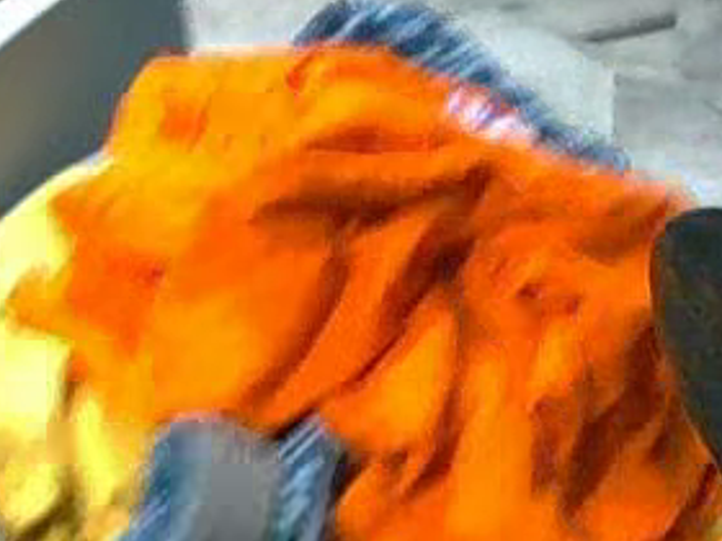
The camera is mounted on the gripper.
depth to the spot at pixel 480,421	31 cm
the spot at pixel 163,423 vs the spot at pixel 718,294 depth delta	21 cm
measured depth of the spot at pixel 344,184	31 cm
